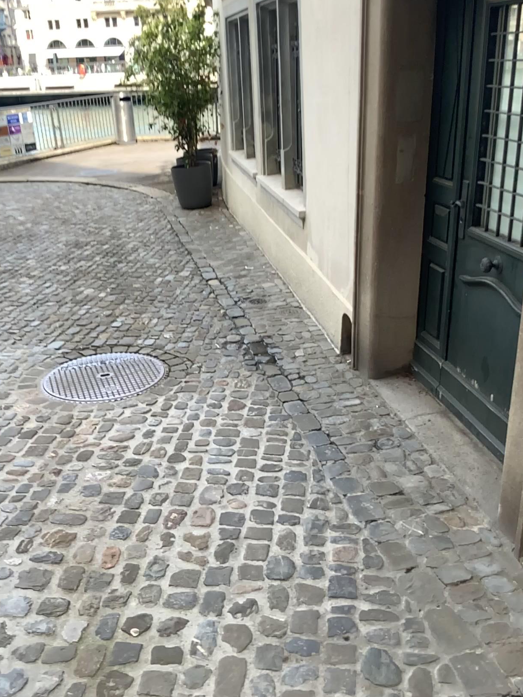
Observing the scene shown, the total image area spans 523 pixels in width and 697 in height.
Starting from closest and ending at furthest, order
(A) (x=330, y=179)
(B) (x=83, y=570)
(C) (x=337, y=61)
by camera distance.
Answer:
1. (B) (x=83, y=570)
2. (C) (x=337, y=61)
3. (A) (x=330, y=179)

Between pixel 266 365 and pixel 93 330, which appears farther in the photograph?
pixel 93 330

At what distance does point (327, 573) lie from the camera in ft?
7.54

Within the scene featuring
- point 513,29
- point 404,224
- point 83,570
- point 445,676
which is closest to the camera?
point 445,676

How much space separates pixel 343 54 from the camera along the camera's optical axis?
374 cm

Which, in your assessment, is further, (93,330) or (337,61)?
(93,330)

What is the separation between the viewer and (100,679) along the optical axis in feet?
6.19

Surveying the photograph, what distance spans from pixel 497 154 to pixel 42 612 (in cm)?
235

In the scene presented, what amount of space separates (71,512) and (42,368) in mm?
1601

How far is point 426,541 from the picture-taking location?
96.1 inches

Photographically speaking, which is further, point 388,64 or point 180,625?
point 388,64

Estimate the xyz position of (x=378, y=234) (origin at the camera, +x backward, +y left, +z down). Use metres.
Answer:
(-3.46, -0.60, -0.58)

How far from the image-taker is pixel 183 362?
4069 mm

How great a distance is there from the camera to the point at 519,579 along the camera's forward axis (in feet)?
7.32

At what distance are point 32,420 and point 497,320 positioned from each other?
2.27m

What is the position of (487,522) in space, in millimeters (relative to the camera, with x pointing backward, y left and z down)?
(-2528, -838, 645)

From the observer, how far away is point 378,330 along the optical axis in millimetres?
3647

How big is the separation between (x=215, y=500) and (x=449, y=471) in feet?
3.25

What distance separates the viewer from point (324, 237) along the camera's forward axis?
4364mm

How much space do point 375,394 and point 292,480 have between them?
93cm

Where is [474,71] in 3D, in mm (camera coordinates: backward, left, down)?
(-2764, -869, -1131)

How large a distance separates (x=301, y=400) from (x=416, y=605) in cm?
153

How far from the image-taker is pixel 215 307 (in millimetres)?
4963
